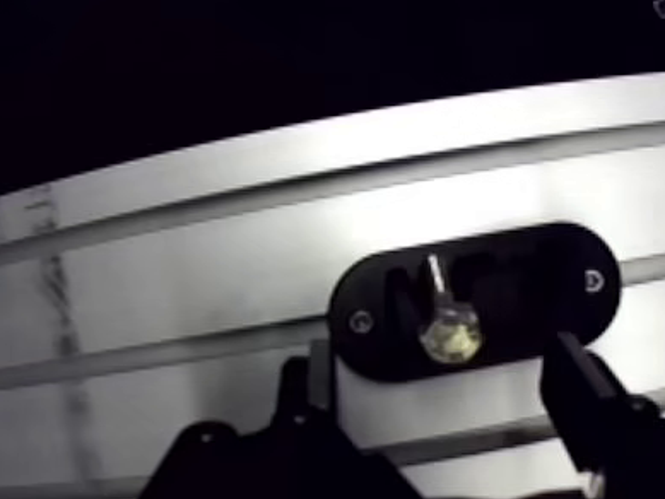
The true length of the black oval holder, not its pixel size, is 4.1 in.
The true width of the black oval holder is 1.8 in.
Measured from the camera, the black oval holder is 8.4 in away.
